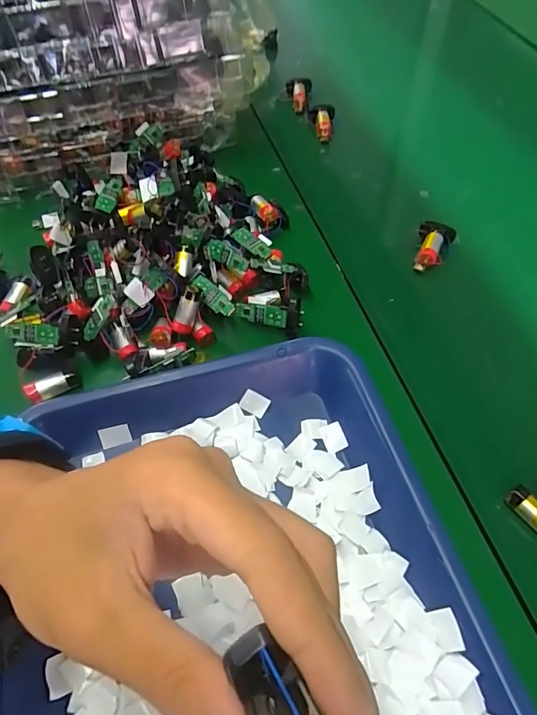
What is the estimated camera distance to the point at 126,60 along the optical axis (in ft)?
1.421

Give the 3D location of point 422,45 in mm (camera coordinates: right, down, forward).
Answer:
(234, -472, 711)

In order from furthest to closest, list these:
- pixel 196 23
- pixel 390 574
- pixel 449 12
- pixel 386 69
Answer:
pixel 449 12 > pixel 386 69 > pixel 196 23 > pixel 390 574

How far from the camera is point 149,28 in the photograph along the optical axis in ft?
1.352

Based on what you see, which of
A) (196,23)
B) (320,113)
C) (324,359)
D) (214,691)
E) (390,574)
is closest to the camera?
(214,691)

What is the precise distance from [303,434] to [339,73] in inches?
21.82

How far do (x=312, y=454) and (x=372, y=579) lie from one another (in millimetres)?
87

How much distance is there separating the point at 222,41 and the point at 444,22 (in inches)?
19.45

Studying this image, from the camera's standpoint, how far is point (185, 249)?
0.393 meters

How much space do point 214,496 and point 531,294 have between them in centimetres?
71.2

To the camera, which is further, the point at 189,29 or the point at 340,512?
the point at 189,29

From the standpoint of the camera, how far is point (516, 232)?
65.9 cm

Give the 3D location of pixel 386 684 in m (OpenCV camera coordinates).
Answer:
(0.060, 0.167, 0.239)

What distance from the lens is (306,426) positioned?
0.339 m

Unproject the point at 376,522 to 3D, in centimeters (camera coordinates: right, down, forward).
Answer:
(6.9, 10.6, 30.1)

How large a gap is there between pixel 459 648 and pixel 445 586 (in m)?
0.029

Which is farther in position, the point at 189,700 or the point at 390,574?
the point at 390,574

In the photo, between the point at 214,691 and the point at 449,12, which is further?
the point at 449,12

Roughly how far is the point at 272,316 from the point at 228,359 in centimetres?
6.4

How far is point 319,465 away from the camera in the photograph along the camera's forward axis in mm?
322

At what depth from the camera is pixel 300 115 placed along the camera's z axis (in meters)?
0.593

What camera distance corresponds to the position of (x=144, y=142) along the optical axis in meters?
0.450

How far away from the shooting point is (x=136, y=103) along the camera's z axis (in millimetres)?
458
